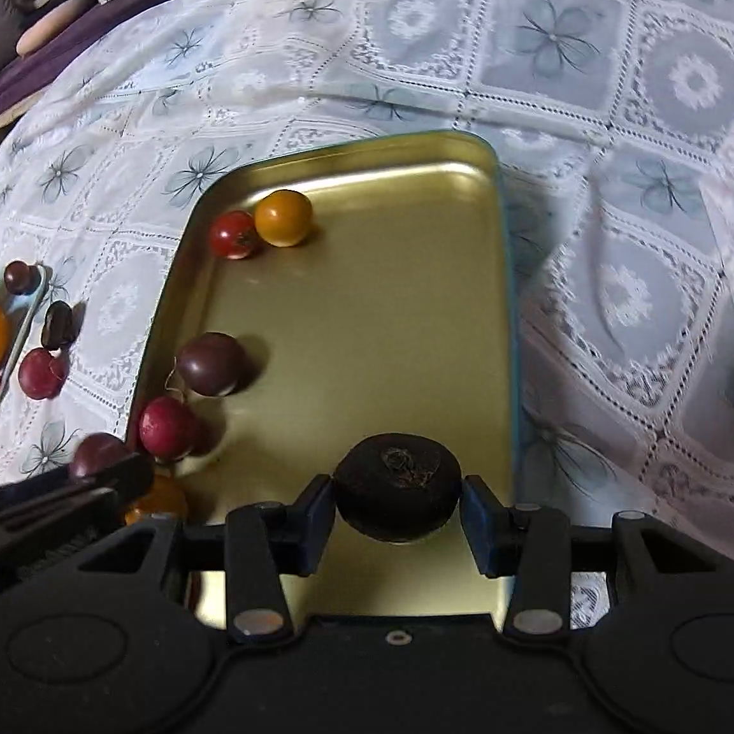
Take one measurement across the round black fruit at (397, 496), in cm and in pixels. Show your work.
Actual span ≈ 3.3 cm
Endpoints: (397, 433), (397, 543)
Span in pixels = 543 - 433 = 110 px
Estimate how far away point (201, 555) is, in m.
0.084
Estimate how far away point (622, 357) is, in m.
0.265
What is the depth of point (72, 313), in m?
0.336
